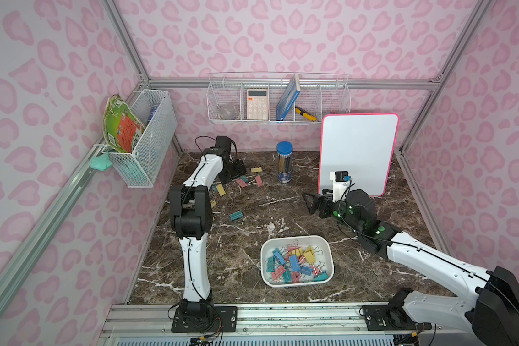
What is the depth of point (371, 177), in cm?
92.7
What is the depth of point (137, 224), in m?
0.929
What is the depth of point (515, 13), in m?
0.690
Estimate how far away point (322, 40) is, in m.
0.870
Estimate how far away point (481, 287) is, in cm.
42.2
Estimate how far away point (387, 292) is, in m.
0.799
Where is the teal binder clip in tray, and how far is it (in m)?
(271, 260), 0.852 m
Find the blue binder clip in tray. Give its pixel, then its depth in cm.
(279, 257), 85.0 cm
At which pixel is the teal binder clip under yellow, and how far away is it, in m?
(237, 215), 0.975 m
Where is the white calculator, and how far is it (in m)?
(257, 98), 0.956 m
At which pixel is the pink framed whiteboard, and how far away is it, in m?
(360, 145), 0.892 m
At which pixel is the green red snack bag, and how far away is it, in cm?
(121, 123), 74.5 cm
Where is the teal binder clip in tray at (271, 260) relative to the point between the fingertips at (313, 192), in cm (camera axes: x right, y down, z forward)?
-14.2, 25.4, 6.8
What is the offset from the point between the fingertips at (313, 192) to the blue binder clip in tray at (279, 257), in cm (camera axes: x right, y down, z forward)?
-11.1, 24.3, 6.6
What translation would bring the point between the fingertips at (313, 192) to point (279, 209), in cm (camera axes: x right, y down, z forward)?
-11.4, 9.3, 22.6
